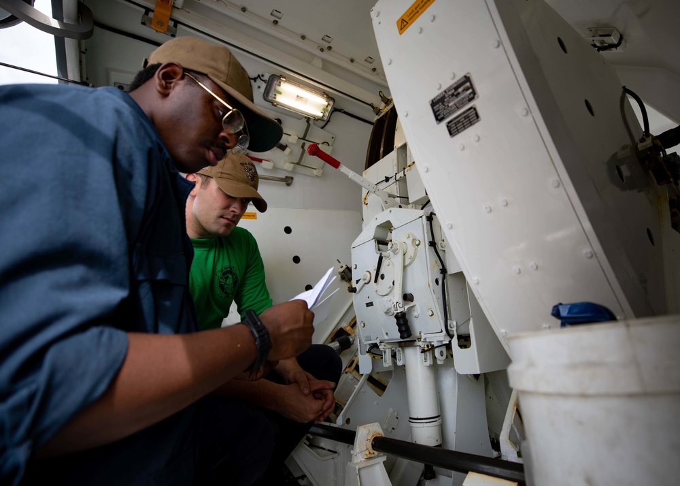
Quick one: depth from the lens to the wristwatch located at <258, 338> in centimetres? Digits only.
60.9
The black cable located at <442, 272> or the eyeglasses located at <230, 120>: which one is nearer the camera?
eyeglasses
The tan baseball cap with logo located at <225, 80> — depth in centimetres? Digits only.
79.0
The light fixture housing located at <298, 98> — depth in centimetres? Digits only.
202.6
